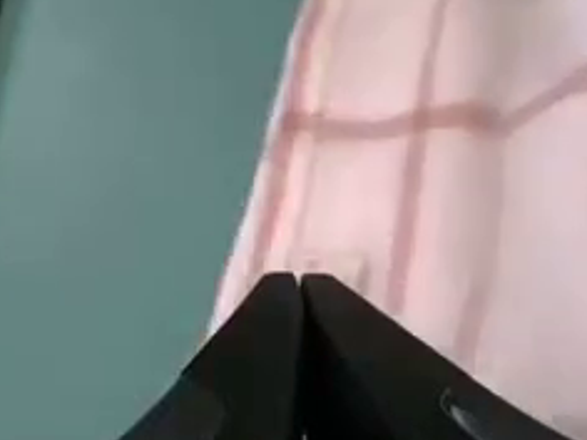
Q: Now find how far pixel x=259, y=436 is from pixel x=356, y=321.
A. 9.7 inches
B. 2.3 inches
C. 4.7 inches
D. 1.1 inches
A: D.
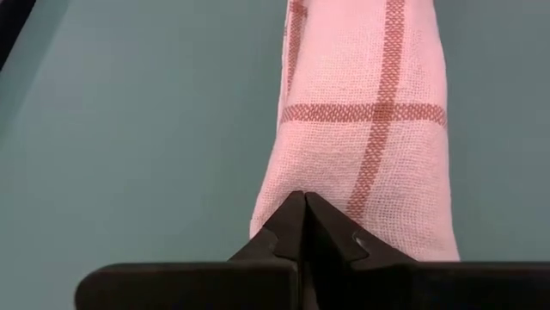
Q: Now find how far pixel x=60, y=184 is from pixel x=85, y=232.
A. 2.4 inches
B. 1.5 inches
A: B.
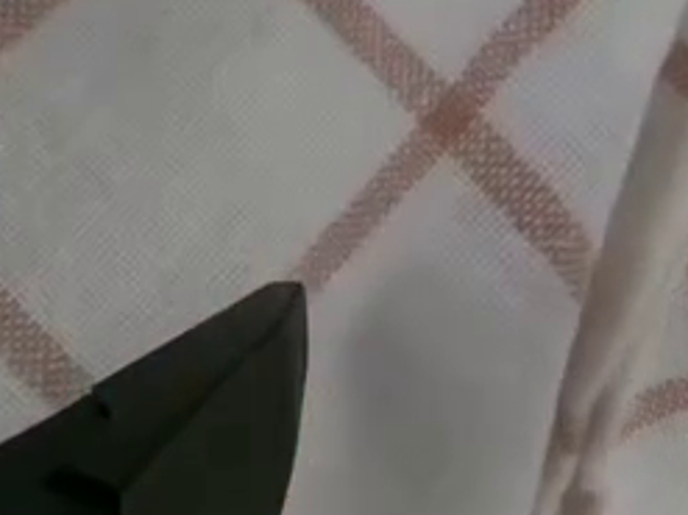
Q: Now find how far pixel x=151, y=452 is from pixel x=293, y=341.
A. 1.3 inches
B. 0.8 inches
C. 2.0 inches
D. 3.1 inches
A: A.
